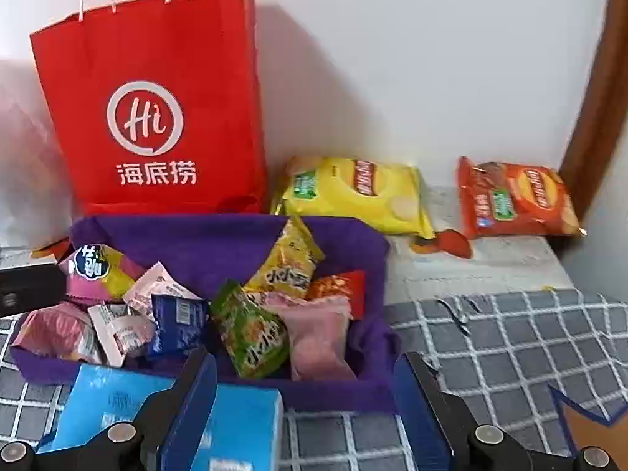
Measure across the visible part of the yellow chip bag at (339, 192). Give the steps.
Actual span ≈ 16.2 cm
Opposite edges: (287, 186), (420, 202)
Span in the image = sqrt((420 - 287)^2 + (202 - 186)^2) = 134 px
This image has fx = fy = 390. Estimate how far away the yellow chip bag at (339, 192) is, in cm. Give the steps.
Distance = focal length * actual span / span in the image = 390 * 16.2 / 134 = 47.1 cm
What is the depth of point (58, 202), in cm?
41.1
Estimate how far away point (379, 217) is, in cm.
43.1
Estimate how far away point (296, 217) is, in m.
0.363
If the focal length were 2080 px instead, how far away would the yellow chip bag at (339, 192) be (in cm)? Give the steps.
Distance = focal length * actual span / span in the image = 2080 * 16.2 / 134 = 251.5 cm
